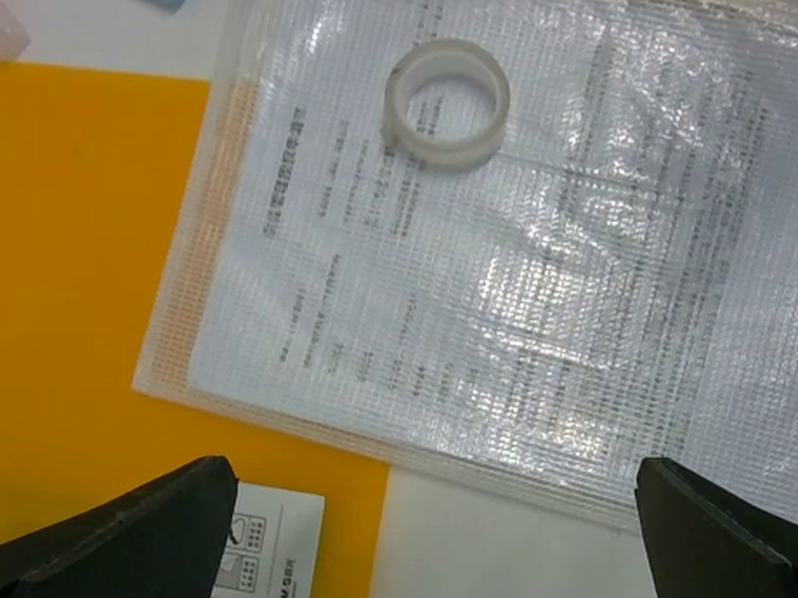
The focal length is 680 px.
The segment joining the tape roll located at <444, 58> and the orange folder located at <44, 172> has a length of 19.8 centimeters.
The tape roll located at <444, 58> is roughly 5.2 centimeters across.
